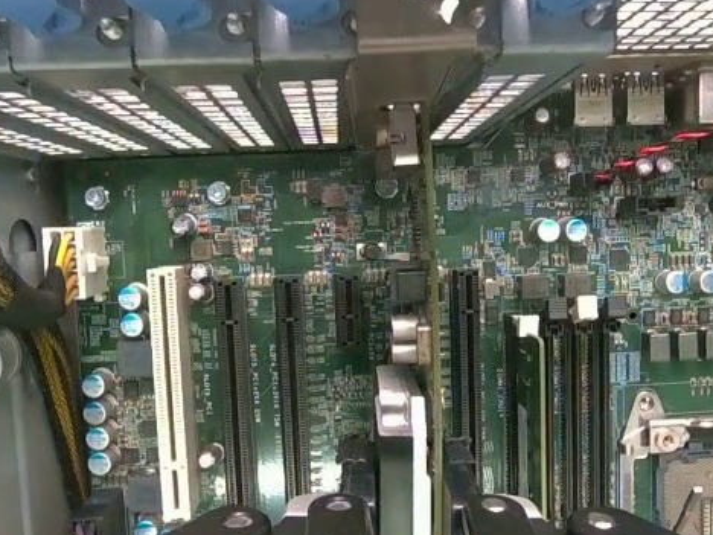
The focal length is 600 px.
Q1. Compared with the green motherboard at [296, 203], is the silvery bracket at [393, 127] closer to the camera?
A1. Yes

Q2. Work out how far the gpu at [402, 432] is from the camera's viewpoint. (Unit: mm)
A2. About 135 mm

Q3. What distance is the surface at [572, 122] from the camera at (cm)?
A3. About 20.3 cm

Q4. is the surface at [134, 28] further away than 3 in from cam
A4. Yes

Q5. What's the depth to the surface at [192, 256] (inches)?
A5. About 8.3 in

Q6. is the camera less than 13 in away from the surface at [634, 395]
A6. Yes

